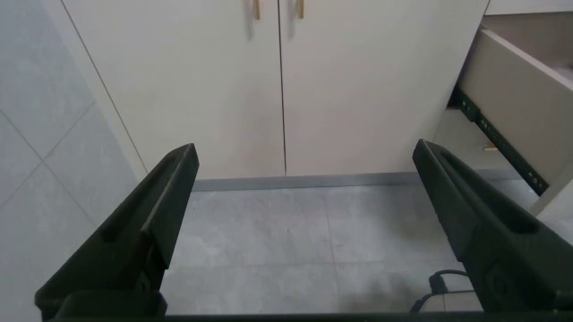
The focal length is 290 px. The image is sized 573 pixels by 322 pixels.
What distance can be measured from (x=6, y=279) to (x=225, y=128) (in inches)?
19.94

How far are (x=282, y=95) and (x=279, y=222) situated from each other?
0.413 m

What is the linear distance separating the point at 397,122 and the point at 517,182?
591mm

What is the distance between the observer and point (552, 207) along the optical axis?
477mm

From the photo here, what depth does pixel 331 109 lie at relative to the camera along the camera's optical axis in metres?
0.743

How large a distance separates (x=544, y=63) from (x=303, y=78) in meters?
0.582

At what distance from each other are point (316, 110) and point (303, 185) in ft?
1.127

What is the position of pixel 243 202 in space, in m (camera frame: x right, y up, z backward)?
(-0.139, -0.130, -0.982)

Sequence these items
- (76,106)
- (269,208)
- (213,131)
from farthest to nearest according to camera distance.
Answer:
1. (269,208)
2. (213,131)
3. (76,106)

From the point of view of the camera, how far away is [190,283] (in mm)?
787

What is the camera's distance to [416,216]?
3.035ft

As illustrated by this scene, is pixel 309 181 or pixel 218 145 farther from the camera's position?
pixel 309 181

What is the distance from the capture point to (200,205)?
3.193 ft

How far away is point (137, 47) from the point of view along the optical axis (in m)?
0.611

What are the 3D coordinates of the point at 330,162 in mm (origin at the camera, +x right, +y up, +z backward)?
(138, 5, -879)

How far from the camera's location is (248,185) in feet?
3.294

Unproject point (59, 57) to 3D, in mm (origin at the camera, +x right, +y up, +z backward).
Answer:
(-454, 214, -578)

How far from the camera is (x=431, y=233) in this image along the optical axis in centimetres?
88.0

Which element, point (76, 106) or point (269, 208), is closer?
point (76, 106)

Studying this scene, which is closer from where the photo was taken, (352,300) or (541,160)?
(541,160)

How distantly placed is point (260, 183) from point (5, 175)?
654mm

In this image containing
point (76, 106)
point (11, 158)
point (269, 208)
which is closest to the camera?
point (11, 158)

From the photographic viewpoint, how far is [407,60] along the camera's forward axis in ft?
2.154
